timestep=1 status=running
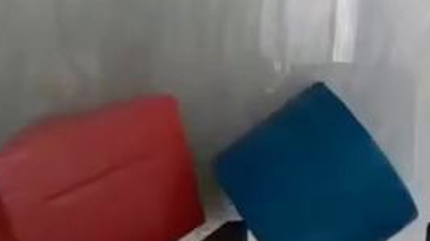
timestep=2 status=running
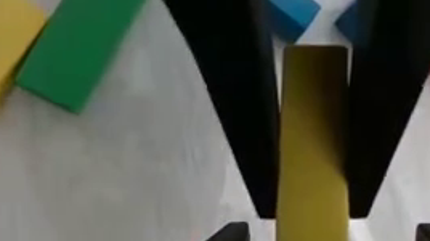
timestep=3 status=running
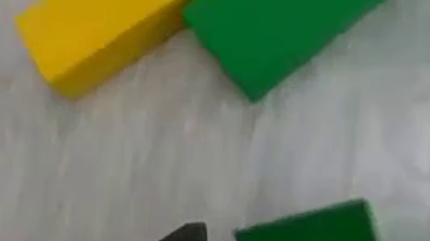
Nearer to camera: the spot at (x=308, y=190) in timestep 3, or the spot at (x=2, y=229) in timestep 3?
the spot at (x=308, y=190) in timestep 3
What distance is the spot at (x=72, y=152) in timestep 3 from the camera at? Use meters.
0.164 m
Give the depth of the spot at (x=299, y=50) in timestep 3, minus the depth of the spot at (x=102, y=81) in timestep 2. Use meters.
-0.133 m
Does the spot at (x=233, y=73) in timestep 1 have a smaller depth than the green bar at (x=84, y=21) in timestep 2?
yes
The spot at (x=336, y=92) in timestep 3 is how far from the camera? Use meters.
0.145 m
